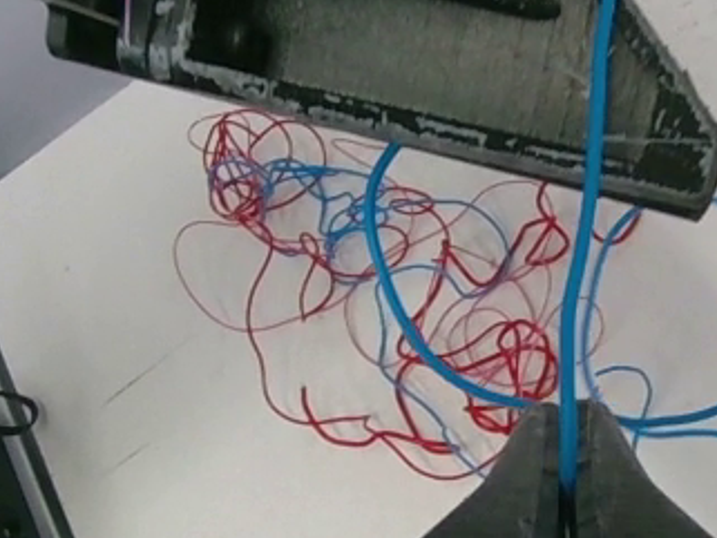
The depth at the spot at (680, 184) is 145 mm.
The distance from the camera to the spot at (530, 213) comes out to 528 mm.
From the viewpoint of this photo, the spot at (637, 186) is 147 mm away.
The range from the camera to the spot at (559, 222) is 518 mm.
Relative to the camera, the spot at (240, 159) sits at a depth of 639 mm.
